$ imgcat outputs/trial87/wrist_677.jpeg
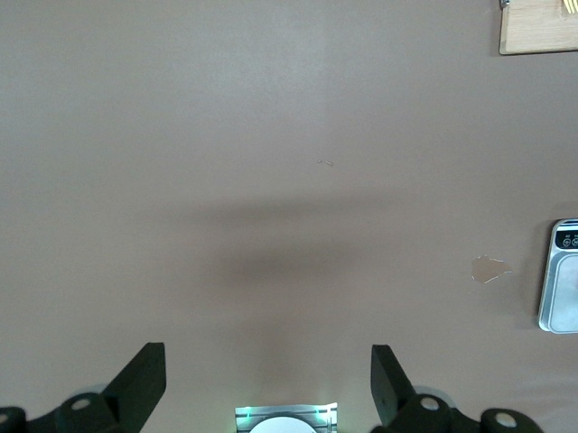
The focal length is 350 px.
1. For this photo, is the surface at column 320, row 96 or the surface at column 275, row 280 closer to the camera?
the surface at column 320, row 96
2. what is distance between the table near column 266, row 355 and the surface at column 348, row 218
0.294 metres
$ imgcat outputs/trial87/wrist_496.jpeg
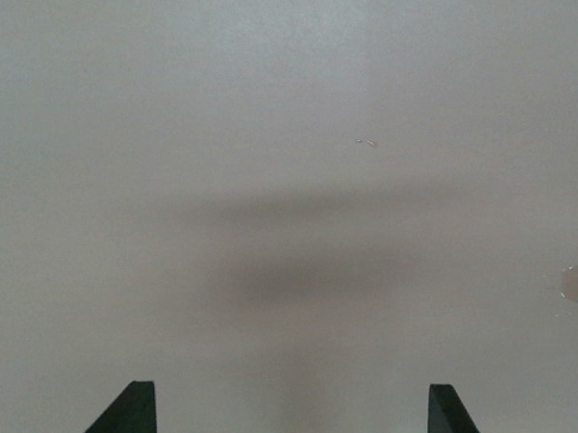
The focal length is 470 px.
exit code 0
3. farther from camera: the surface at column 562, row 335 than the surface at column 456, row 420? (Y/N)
Y
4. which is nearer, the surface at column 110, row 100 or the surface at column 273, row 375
the surface at column 110, row 100
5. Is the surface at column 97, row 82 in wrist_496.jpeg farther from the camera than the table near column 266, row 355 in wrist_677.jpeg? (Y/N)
N
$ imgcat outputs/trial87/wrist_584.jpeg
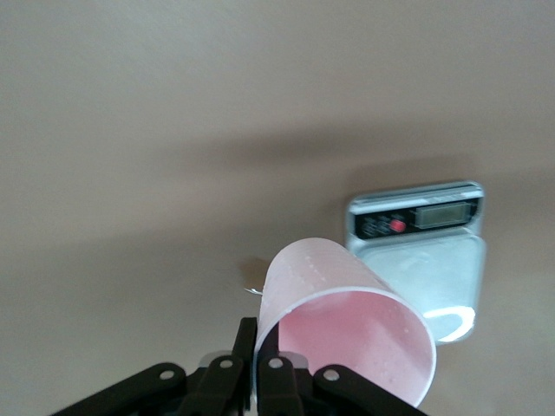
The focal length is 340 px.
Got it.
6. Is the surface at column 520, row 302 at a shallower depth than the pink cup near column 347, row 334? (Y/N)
N
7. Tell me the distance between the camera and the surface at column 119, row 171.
0.311 metres
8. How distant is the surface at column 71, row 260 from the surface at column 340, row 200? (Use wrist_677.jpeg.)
0.456 metres
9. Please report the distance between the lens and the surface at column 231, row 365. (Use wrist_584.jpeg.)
0.116 metres
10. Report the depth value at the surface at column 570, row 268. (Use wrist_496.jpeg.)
0.563 metres
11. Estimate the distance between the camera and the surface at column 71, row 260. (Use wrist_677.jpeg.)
0.579 metres
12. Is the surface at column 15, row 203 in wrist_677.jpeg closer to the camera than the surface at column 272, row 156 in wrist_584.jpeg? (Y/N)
N
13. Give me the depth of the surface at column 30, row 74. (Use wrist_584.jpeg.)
0.272 metres
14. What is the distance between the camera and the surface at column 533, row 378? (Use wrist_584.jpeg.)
0.505 metres
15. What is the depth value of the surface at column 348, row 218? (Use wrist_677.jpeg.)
0.566 metres
